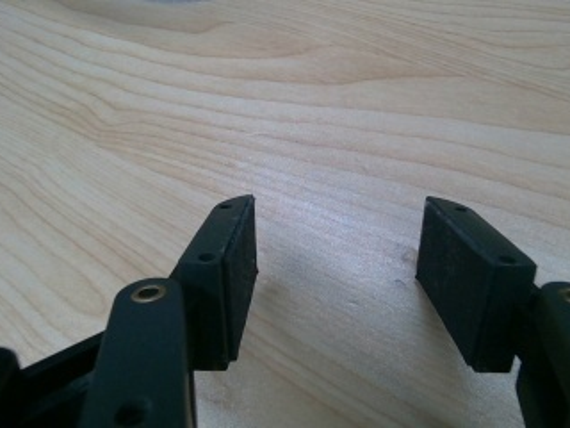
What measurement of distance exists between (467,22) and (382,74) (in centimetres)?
4.6

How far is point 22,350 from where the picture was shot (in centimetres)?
11.9

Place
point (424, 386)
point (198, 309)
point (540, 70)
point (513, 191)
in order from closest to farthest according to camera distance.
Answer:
point (198, 309) < point (424, 386) < point (513, 191) < point (540, 70)

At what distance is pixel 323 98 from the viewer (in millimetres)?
149

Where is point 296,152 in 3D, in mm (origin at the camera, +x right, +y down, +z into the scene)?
(4, -22, 138)

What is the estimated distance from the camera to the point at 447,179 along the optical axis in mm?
122

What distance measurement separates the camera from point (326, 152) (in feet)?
0.45

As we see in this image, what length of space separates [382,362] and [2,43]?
242 millimetres

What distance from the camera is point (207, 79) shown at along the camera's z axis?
0.17 m

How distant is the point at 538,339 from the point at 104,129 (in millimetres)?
163

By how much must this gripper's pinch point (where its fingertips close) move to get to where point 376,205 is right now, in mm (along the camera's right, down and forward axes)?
(14, -9, 10)

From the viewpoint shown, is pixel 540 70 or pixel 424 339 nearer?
pixel 424 339

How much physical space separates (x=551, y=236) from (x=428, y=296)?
0.134 feet

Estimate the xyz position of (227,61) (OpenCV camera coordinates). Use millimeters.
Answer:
(-25, -67, 170)

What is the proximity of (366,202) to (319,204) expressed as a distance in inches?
0.59

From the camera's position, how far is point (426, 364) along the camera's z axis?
9.6 centimetres

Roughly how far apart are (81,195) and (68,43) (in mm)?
101

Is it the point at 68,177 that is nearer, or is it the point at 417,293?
the point at 417,293

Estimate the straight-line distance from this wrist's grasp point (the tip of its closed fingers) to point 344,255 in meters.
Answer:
0.007

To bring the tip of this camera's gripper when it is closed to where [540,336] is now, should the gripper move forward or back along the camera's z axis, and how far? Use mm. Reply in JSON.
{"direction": "back", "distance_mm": 52}

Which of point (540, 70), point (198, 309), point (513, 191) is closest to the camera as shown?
point (198, 309)

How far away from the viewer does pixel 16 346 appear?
12.0cm

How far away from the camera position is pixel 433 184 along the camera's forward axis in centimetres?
12.2

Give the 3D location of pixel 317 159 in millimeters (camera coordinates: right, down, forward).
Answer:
(12, -19, 135)

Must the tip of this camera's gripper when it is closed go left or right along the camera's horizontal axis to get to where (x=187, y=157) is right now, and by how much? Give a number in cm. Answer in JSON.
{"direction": "left", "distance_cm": 5.1}

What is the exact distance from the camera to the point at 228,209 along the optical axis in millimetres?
92

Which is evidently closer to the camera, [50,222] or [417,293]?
[417,293]
